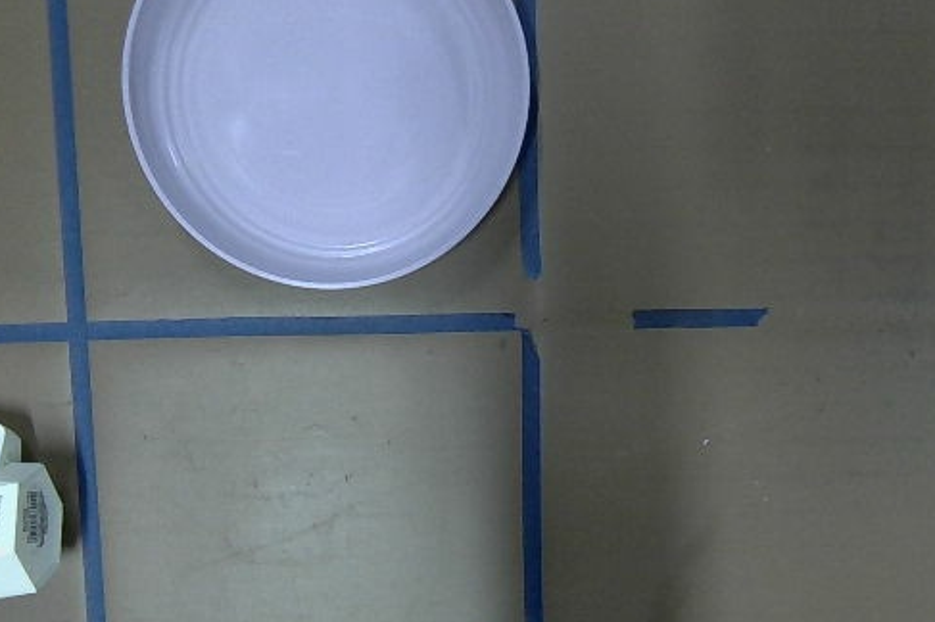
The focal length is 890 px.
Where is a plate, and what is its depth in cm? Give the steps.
Pixel: (329, 79)
Edge pixels: (123, 95), (528, 95)
Apparent size = 528 - 123 = 405 px
Physical size ~ 20.1 cm
Distance = focal length * physical size / apparent size = 890 * 20.1 / 405 = 44.2 cm
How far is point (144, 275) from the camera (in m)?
0.469
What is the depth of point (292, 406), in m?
0.480
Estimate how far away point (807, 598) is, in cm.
50.4
